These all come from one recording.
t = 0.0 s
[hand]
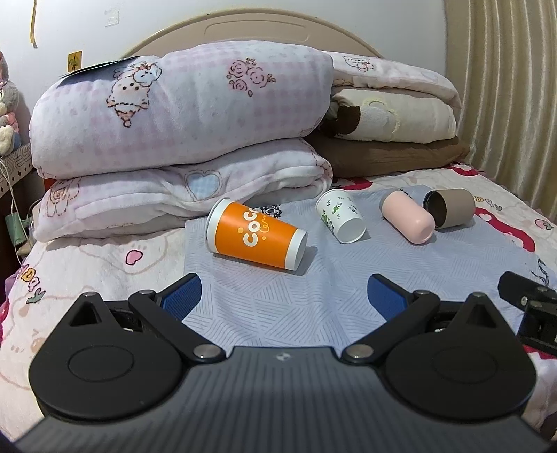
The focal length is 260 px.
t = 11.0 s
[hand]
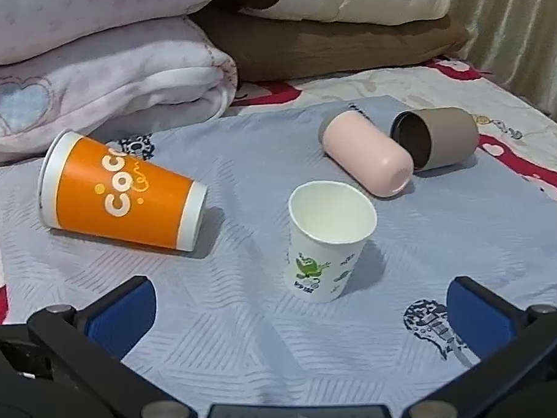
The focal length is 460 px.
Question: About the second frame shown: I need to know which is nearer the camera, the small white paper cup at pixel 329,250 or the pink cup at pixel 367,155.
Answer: Should be the small white paper cup.

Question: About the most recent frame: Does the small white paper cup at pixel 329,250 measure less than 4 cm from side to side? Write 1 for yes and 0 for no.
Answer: 0

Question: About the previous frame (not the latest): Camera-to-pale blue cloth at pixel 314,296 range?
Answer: Roughly 32.3 cm.

